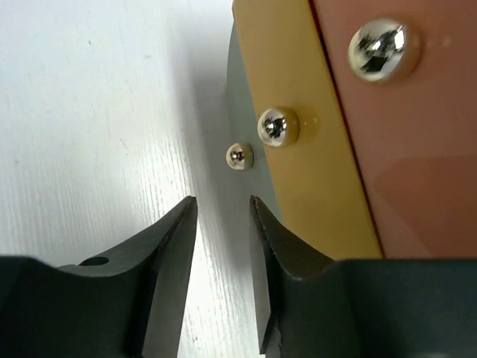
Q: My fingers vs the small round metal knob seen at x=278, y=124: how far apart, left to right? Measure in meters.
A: Approximately 0.026 m right.
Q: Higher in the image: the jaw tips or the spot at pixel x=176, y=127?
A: The spot at pixel x=176, y=127 is higher in the image.
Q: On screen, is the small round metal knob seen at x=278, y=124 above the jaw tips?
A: Yes.
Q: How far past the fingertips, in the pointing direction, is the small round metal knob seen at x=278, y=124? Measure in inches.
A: Looks like 1.2 in.
